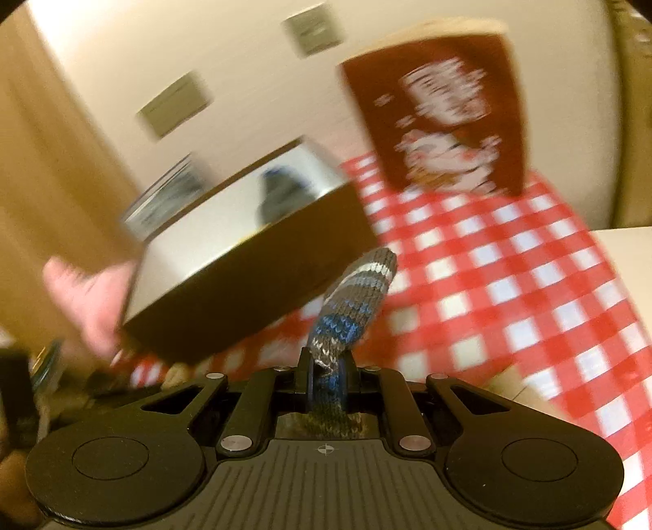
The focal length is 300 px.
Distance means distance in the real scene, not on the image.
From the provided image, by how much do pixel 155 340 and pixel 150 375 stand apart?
12.5 cm

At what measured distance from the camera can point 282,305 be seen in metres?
0.378

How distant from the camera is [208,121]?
56.1 cm

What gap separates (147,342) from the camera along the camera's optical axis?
1.127 feet

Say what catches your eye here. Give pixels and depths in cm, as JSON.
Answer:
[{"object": "striped sock", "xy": [352, 301], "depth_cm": 14.0}]

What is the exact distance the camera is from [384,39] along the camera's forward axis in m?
0.321

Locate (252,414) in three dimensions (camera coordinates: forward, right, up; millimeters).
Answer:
(68, -18, -32)

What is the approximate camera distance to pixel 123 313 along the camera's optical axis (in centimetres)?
34.6

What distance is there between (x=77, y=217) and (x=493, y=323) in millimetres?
743

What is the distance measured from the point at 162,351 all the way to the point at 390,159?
421mm

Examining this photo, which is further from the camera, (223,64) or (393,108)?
(223,64)

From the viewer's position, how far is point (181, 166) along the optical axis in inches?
22.96

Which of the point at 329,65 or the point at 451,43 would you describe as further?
the point at 329,65

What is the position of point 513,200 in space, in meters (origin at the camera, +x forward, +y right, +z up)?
(0.345, 0.254, 0.111)

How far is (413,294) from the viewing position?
12.86 inches

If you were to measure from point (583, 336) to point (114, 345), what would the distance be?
595 mm

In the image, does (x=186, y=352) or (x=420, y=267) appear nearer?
(x=420, y=267)

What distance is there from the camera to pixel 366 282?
14.9 cm
